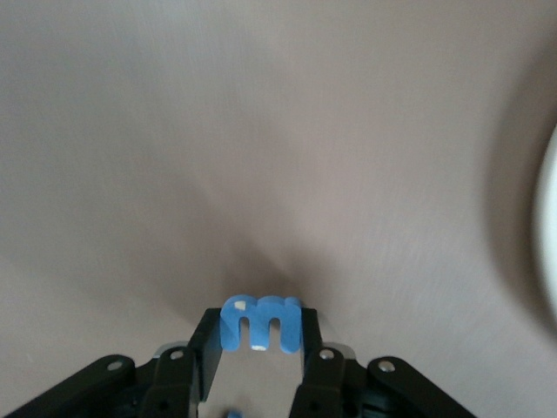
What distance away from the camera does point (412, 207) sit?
155mm

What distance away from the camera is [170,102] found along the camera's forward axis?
151 mm

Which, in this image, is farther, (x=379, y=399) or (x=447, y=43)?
(x=447, y=43)

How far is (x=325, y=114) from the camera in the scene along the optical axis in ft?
0.49

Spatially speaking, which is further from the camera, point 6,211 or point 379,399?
point 6,211

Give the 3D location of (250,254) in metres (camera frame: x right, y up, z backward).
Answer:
(-0.015, -0.020, -0.159)

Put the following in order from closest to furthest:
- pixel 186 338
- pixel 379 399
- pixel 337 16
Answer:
pixel 379 399 < pixel 337 16 < pixel 186 338

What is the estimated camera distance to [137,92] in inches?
5.92

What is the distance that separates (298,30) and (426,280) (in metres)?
0.13

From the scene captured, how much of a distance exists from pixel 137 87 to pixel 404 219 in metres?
0.14

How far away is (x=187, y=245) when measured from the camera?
159 millimetres

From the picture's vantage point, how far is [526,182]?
0.502ft

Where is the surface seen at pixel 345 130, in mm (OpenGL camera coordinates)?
(29, 37, -151)

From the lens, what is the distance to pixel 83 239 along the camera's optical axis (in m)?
0.16

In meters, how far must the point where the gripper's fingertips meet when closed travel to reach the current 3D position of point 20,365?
0.12

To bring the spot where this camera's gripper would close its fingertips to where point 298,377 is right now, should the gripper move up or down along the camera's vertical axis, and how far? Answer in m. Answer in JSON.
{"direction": "down", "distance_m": 0.020}

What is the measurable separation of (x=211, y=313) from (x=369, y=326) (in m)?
0.08

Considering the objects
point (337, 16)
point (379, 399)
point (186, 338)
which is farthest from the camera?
point (186, 338)

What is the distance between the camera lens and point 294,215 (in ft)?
0.51

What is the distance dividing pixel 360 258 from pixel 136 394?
0.10 m

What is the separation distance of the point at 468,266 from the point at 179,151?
0.14 m

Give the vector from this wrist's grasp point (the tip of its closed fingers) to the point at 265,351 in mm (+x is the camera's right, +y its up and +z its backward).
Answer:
(2, -6, -1)

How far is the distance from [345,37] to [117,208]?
129mm

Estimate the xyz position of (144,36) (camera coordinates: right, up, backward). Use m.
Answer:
(-0.060, 0.078, -0.147)

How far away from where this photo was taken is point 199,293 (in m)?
0.16

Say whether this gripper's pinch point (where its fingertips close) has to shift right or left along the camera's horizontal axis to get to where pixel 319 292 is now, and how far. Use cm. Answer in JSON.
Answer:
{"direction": "right", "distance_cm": 2.9}
